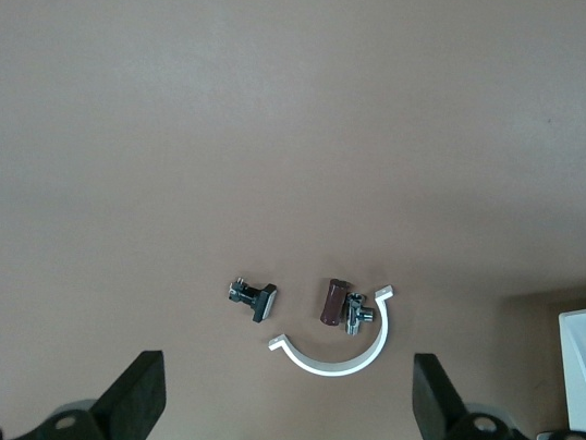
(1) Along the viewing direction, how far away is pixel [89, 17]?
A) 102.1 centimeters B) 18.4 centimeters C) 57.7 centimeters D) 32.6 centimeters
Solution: C
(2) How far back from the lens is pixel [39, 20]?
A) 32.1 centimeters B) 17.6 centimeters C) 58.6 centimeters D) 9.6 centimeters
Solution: C
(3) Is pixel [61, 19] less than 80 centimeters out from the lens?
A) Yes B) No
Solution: A
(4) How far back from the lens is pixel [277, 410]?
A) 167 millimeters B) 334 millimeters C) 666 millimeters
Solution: C
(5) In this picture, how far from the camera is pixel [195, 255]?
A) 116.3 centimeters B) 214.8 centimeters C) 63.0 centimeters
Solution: C
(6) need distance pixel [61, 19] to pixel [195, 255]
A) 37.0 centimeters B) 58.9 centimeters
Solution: A
